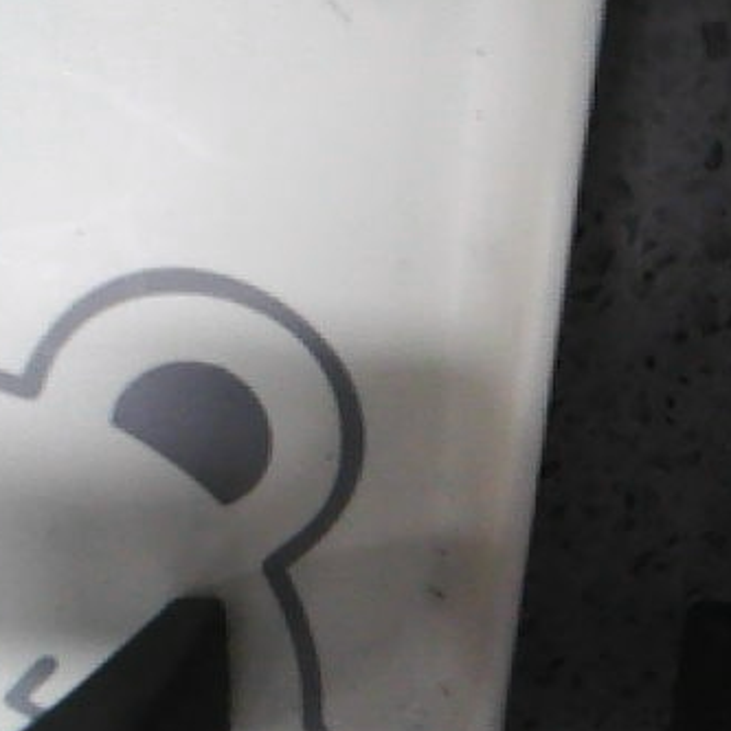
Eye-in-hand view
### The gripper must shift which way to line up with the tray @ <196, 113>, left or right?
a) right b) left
b) left

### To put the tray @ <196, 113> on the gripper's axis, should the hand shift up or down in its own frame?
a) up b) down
a) up

